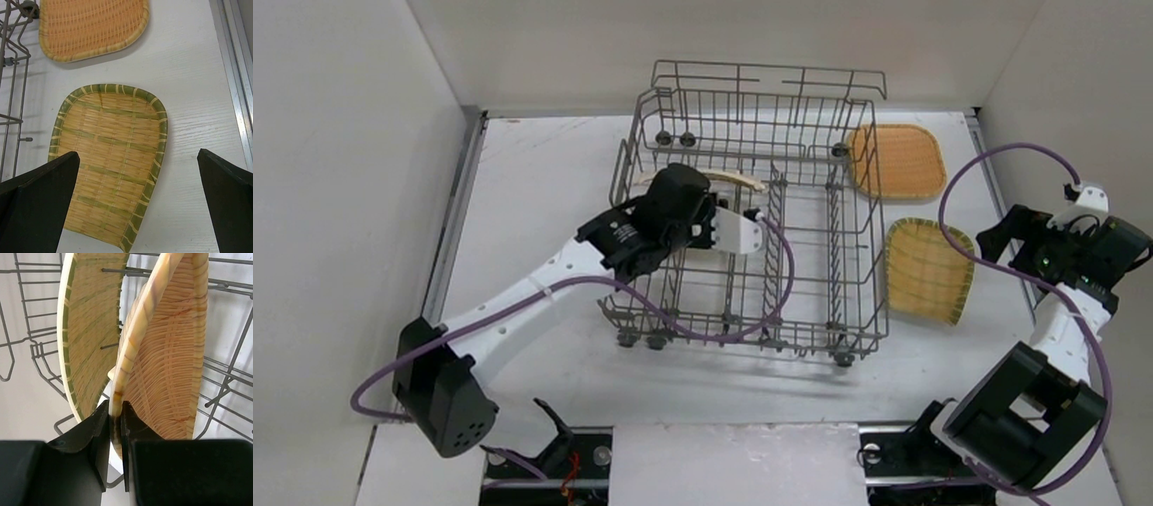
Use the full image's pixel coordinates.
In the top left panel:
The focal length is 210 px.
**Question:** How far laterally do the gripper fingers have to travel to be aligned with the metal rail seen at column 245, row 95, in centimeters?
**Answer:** Something like 14.7 centimeters right.

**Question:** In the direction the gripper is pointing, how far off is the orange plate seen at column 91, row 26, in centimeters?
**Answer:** Something like 28.4 centimeters.

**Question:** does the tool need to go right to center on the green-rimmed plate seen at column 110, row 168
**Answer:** no

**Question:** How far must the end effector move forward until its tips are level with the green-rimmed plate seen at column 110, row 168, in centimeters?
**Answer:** Roughly 6.4 centimeters ahead of the tips.

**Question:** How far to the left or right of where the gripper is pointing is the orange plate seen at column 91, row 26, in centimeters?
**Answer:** Should be 8.6 centimeters left.

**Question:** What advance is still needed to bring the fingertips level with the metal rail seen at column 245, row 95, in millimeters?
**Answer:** 143 millimeters in the pointing direction.

